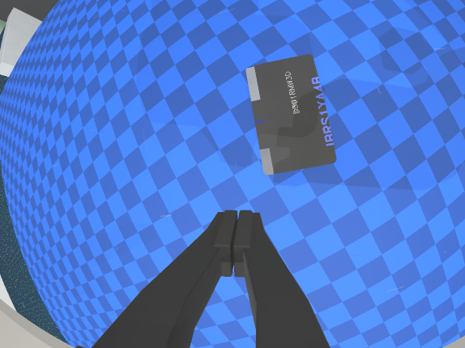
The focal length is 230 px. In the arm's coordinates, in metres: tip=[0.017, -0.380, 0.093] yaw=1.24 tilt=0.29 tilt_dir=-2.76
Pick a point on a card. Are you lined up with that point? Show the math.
Card: pixel (290, 115)
Where the gripper would land: (258, 205)
Offset right in the image ≈ 0.023 m
Offset up in the image ≈ 0.067 m
Image right, in the arm's axes = (cos(yaw), sin(yaw)) = (cos(1.24), sin(1.24)) = (0.325, 0.946)
Image up, in the arm's axes = (-sin(yaw), cos(yaw)) = (-0.946, 0.325)
Move = offset right × image right + offset up × image up = 0.023 × (0.325, 0.946) + 0.067 × (-0.946, 0.325) = (-0.056, 0.044) m
New position = tip + move = (0.017, -0.380) + (-0.056, 0.044) = (-0.039, -0.336) m
Length of the move = √((-0.056)² + 0.044²) = 0.071 m
Lined up (within 0.02 m)? 0.071 ≥ 0.02, so no
